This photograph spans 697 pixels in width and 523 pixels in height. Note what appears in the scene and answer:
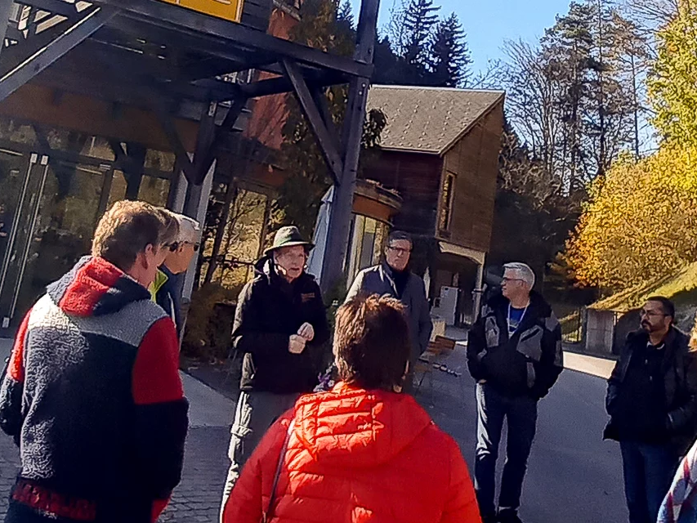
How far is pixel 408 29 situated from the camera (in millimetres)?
47539

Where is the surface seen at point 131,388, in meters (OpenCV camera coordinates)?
(-0.54, 0.32, 2.24)

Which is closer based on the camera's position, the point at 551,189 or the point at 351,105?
the point at 351,105

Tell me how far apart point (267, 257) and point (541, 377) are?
5.70 ft

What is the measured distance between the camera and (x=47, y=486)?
2.30m

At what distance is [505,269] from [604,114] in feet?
114

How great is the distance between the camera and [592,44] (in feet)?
123

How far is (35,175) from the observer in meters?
10.3

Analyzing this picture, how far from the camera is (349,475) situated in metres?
2.04

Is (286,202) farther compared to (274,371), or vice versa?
(286,202)

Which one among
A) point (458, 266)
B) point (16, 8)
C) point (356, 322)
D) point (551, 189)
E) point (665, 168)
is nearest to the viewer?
point (356, 322)

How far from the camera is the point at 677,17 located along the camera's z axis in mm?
25088

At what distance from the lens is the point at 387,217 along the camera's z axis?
1913 centimetres

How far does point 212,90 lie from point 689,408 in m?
7.28

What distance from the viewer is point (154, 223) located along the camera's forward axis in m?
2.50

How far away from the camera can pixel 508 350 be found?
4759 mm

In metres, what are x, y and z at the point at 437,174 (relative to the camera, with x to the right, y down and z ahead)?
(2.67, -2.58, 25.15)

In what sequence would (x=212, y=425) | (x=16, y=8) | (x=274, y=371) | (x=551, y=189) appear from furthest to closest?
(x=551, y=189) → (x=16, y=8) → (x=212, y=425) → (x=274, y=371)

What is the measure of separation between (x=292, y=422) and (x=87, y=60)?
8.11 meters

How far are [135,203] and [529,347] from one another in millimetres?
2770

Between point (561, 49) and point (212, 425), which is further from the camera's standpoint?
point (561, 49)

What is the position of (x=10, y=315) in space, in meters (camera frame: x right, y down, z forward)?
(-3.79, 0.62, 10.25)

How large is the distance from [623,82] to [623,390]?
33660 millimetres
